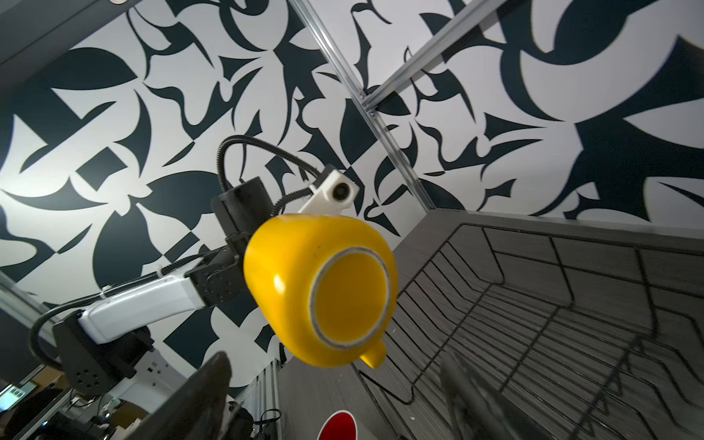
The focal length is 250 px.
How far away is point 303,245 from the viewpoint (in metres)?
0.122

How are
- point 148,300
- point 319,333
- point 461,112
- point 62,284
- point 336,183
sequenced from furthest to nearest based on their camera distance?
point 62,284 > point 461,112 > point 148,300 > point 336,183 > point 319,333

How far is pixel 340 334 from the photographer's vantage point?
12.4 centimetres

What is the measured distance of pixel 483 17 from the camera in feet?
1.243

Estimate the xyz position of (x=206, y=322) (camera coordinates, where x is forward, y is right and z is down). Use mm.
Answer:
(750, -392, 285)

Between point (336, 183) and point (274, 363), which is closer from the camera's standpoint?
point (336, 183)

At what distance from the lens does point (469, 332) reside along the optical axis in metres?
0.442

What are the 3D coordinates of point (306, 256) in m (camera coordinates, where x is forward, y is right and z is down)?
(0.119, -0.014, 0.015)

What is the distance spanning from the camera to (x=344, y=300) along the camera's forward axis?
12.5cm

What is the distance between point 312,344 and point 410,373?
0.435 metres

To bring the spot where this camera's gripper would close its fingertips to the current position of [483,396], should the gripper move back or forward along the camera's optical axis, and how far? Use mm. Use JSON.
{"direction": "back", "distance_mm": 22}

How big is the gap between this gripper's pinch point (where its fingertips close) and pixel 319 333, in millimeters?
25

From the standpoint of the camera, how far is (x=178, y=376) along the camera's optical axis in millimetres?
456

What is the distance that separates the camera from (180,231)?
703 millimetres

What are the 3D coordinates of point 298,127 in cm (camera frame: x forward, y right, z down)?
(77.0, -11.8, -27.6)

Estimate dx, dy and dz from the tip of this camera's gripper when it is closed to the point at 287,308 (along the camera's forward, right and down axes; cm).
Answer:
(2.2, -2.2, -1.2)

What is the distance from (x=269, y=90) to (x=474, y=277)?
0.722 m

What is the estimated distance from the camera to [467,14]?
39.6 centimetres

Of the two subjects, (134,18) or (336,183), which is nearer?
(336,183)

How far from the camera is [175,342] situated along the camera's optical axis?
0.729 meters

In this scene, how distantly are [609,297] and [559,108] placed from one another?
281mm

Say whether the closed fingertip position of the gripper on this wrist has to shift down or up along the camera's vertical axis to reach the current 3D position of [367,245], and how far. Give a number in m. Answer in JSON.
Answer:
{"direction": "up", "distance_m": 0.039}

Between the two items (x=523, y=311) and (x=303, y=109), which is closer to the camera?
(x=523, y=311)

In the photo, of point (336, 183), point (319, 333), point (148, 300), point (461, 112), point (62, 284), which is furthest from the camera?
point (62, 284)

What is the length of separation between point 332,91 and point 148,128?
1.732ft

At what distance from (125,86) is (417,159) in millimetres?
840

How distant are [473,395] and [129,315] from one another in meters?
0.430
